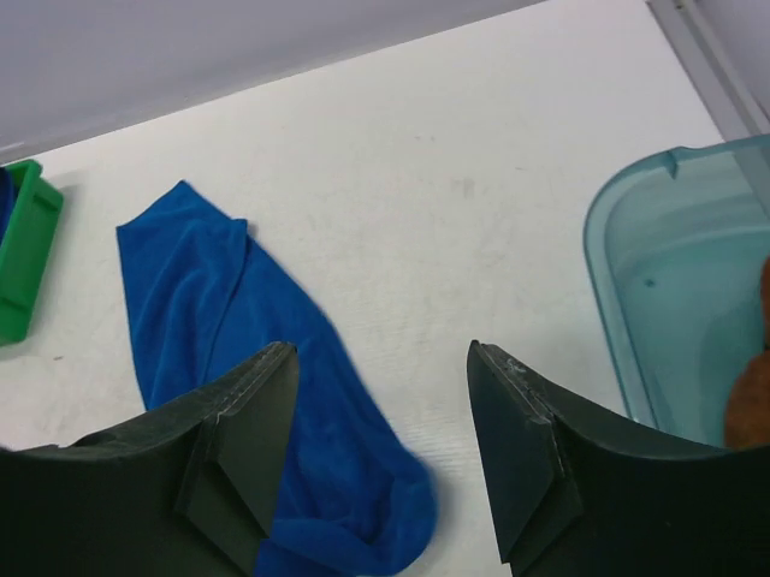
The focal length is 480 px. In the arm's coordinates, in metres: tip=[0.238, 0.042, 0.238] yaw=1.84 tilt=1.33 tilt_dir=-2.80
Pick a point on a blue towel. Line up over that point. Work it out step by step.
Blue towel: at (209, 297)
Going straight down, the gripper lands at: (461, 446)
Error right in the image ≈ -0.250 m
Error up in the image ≈ 0.156 m
Image right, in the arm's axes = (cos(yaw), sin(yaw)) = (cos(1.84), sin(1.84)) = (-0.266, 0.964)
Image up, in the arm's axes = (-sin(yaw), cos(yaw)) = (-0.964, -0.266)
Move = error right × image right + error up × image up = -0.250 × (-0.266, 0.964) + 0.156 × (-0.964, -0.266) = (-0.084, -0.282) m
Goal = tip + move = (0.238, 0.042) + (-0.084, -0.282) = (0.154, -0.240) m
Length of the move = √((-0.084)² + (-0.282)²) = 0.294 m
Already lined up (within 0.02 m)? 0.294 ≥ 0.02, so no
